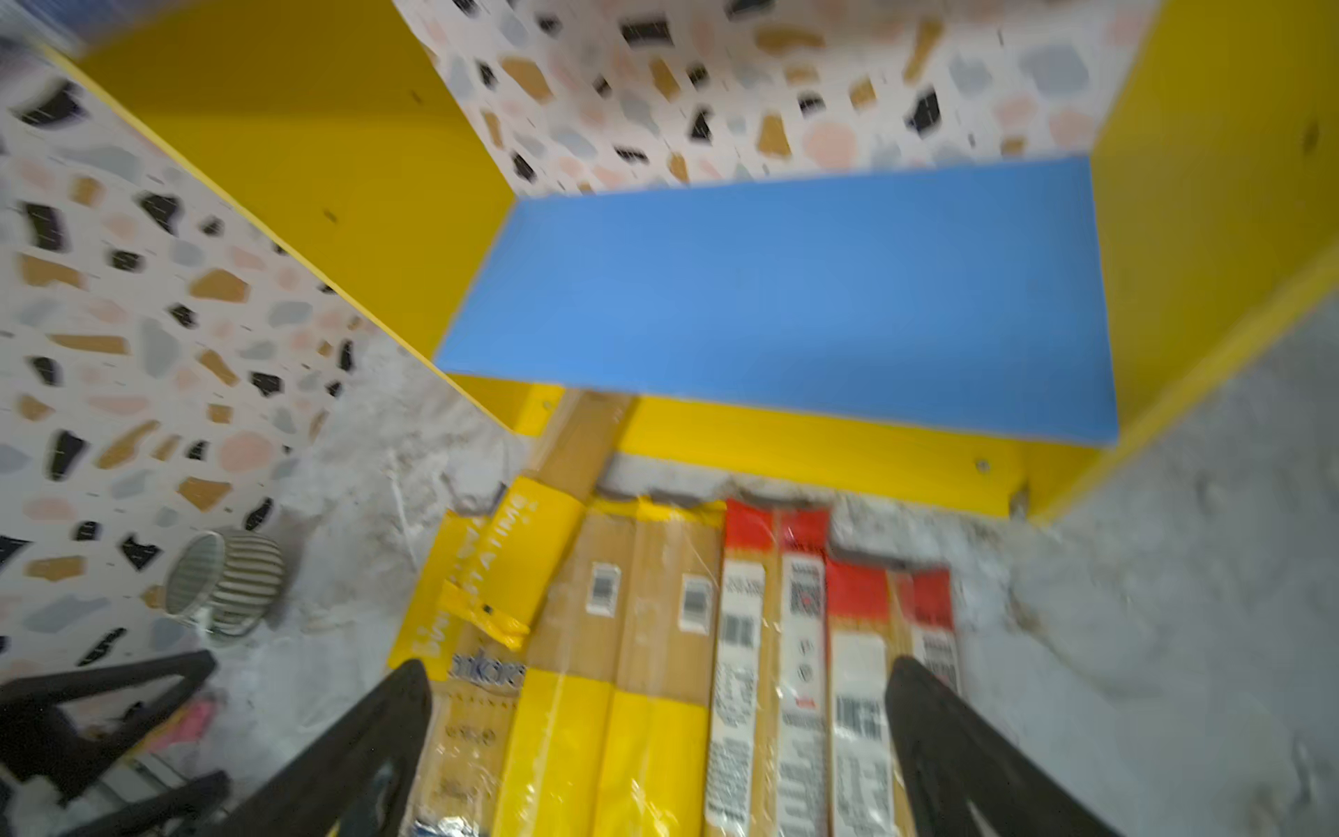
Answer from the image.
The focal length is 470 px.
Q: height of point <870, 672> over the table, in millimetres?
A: 30 mm
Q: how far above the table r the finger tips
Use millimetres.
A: 316 mm
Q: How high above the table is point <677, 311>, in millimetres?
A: 143 mm
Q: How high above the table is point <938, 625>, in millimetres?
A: 23 mm
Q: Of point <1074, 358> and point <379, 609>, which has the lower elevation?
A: point <379, 609>
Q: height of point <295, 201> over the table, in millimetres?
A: 291 mm
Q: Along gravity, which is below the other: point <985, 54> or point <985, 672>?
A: point <985, 672>
